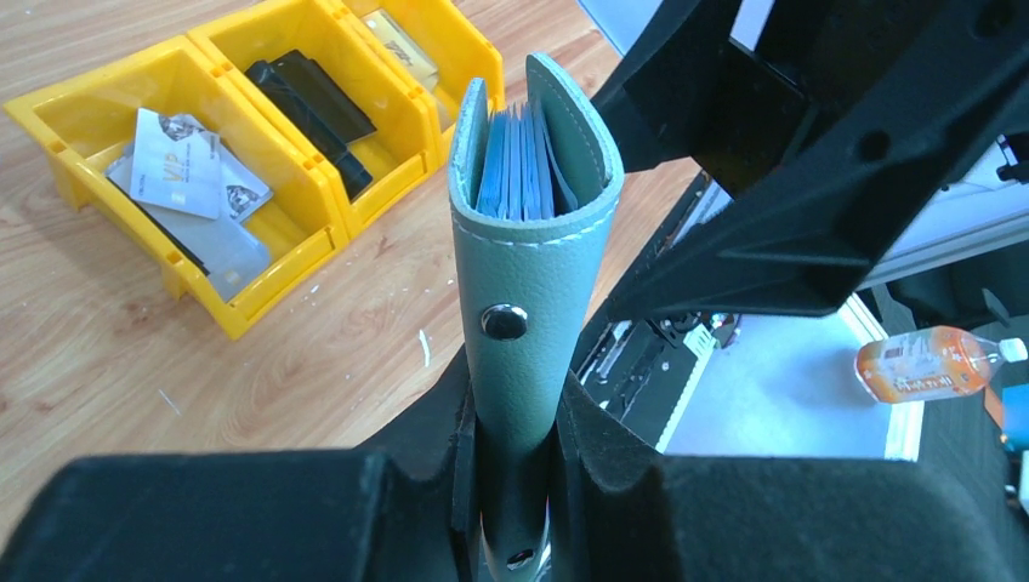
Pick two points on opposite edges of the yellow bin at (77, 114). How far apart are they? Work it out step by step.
Actual span ~ 12.2 cm
Opposite edges: (121, 227), (249, 102)
Apparent span = sqrt((249 - 121)**2 + (227 - 102)**2) = 179 px
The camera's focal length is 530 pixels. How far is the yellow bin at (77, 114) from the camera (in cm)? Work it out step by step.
Distance from the camera = focal length * actual span / apparent span = 530 * 12.2 / 179 = 36.1 cm
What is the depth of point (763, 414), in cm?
70.2
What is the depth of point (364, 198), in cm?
43.4
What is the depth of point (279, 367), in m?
0.405
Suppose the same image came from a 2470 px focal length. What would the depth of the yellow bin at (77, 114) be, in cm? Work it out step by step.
Distance from the camera = focal length * actual span / apparent span = 2470 * 12.2 / 179 = 168.3 cm
